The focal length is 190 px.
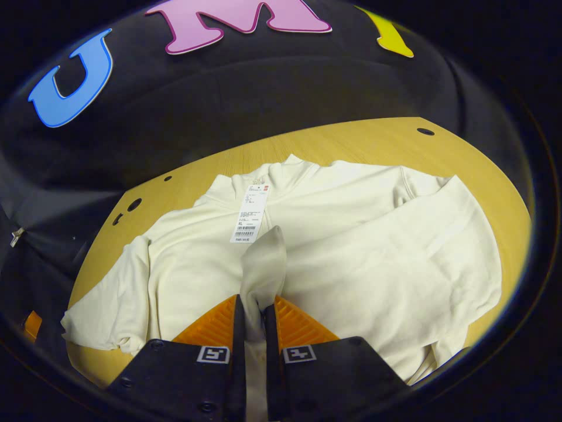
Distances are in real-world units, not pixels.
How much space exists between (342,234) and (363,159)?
0.22m

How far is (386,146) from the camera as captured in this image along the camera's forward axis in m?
0.36

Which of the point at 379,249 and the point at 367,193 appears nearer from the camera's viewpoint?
the point at 379,249

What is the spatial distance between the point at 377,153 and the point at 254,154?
287 millimetres

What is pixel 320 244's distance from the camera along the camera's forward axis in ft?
0.67

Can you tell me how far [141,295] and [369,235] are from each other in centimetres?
29.9

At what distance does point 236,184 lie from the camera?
1.088 ft

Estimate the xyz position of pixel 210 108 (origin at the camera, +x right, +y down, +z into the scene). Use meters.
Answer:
(-0.153, -0.277, 0.357)

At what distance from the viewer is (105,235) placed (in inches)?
13.70

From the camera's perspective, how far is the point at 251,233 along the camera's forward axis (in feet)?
0.81

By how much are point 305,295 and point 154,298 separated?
0.20 meters

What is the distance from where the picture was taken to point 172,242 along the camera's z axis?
0.855 ft

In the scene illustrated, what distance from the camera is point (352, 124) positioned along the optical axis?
18.56 inches

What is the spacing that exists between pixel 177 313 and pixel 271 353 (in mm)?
169

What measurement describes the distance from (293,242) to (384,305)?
131 mm

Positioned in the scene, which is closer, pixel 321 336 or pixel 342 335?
pixel 321 336

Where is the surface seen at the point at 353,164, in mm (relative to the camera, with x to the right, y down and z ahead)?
(127, -88, 296)

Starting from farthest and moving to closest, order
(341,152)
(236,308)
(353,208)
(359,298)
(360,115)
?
(360,115) > (341,152) > (353,208) > (359,298) > (236,308)

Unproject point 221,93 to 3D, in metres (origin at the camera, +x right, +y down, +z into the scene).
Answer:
(-0.121, -0.309, 0.337)

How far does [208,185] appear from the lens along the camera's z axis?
1.259 ft

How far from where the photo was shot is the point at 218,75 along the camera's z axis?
296 millimetres

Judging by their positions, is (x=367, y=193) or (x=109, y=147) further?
(x=109, y=147)

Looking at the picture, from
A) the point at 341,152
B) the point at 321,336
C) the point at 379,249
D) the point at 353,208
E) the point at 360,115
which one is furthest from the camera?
the point at 360,115
